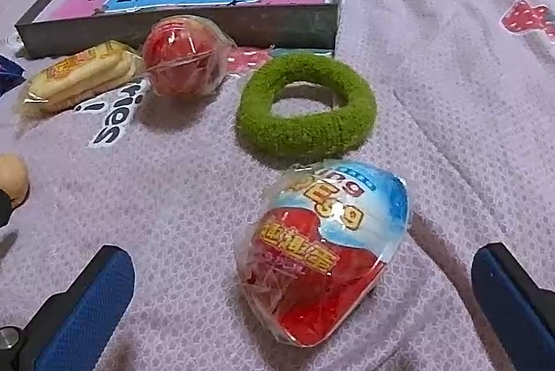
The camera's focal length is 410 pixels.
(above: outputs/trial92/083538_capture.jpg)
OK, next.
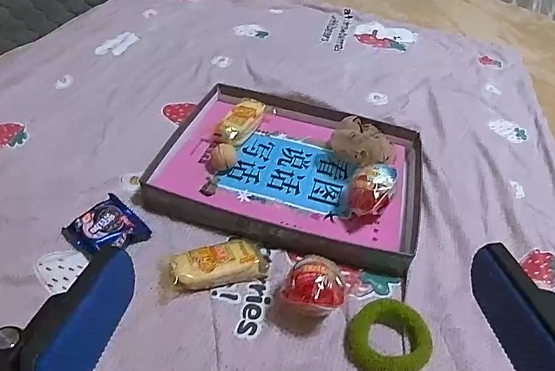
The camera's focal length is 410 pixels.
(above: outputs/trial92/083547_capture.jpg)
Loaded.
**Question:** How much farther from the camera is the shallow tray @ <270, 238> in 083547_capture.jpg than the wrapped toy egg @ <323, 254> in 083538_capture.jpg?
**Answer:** 11.3 inches.

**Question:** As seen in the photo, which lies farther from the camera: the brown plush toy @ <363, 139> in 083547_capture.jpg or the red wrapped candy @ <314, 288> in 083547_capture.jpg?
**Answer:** The brown plush toy.

